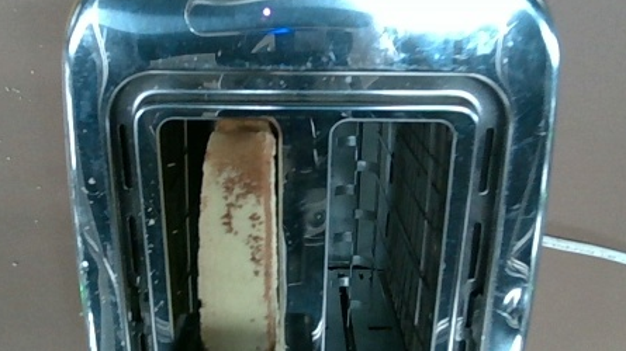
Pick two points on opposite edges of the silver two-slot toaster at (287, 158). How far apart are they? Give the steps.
Real size: about 14.7 cm
Edges: (68, 139), (545, 181)
Apparent size = sqrt((545 - 68)^2 + (181 - 139)^2) = 479 px
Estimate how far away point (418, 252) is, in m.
0.224
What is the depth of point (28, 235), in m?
0.378
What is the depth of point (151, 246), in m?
0.178
